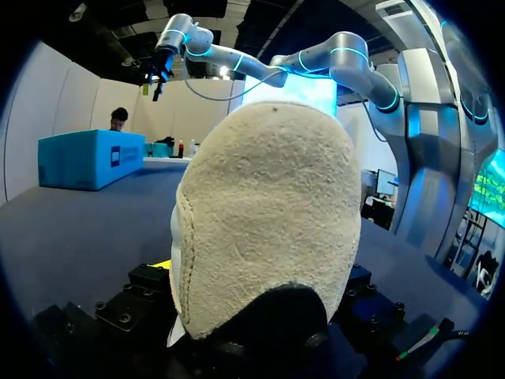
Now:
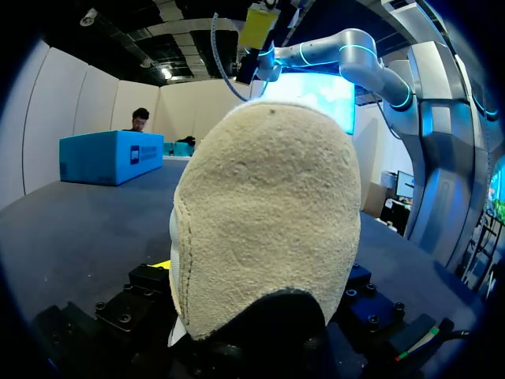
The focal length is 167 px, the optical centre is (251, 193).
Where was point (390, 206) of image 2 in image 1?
[370, 203]
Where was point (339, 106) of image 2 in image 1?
[320, 107]
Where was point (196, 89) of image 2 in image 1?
[176, 89]
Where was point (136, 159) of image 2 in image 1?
[116, 161]
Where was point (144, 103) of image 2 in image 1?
[124, 103]
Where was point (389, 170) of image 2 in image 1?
[368, 169]
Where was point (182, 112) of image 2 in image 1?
[161, 112]
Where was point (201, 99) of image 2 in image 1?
[181, 98]
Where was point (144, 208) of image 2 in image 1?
[128, 214]
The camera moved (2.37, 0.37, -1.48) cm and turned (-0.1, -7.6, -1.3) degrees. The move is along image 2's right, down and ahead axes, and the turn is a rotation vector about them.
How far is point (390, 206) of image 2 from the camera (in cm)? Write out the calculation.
Same point in image 1: (370, 203)
Lens distortion: too large to triangulate
Estimated depth ≈ 175.9 cm
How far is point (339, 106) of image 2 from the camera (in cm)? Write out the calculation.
Same point in image 1: (320, 107)
Lens distortion: too large to triangulate
Estimated depth ≈ 132.6 cm
